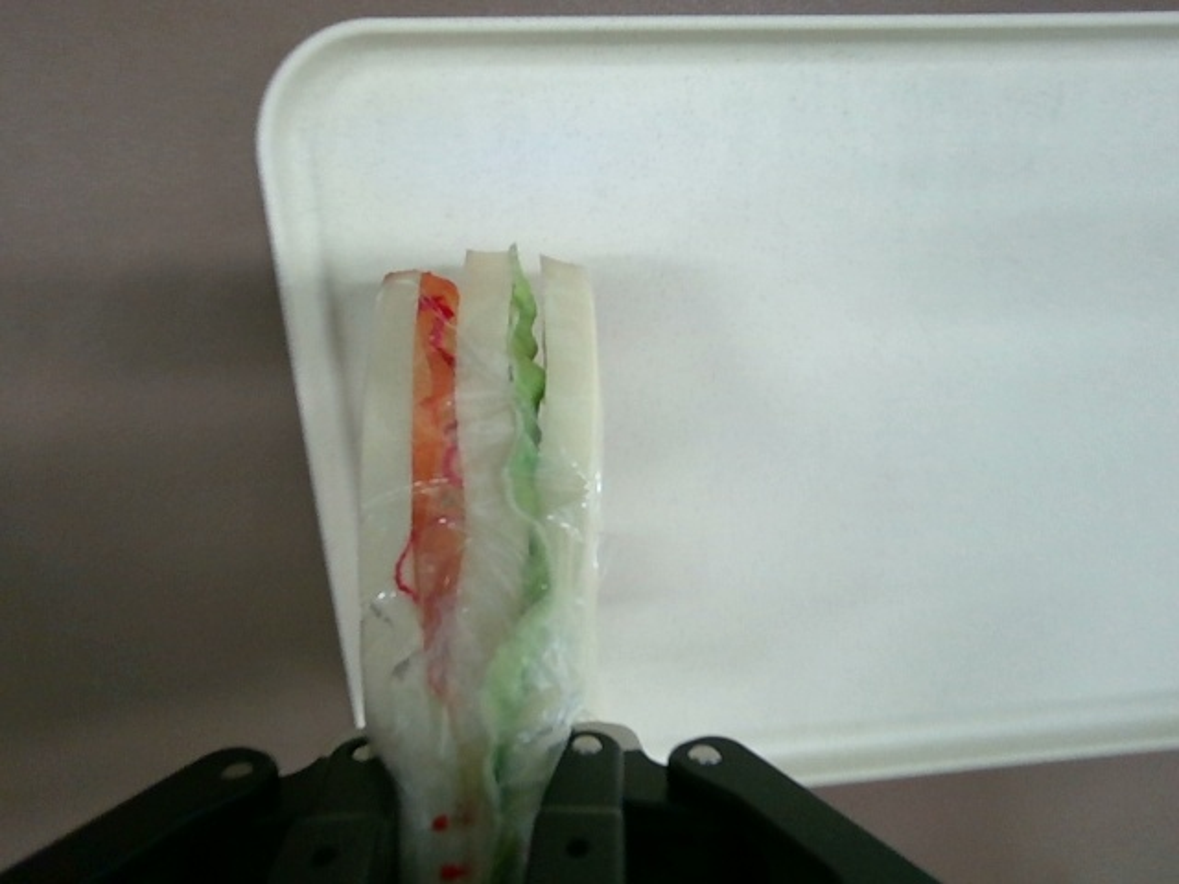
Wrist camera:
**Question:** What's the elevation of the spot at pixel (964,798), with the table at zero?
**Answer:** roughly 0.0cm

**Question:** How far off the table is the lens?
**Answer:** roughly 22.7cm

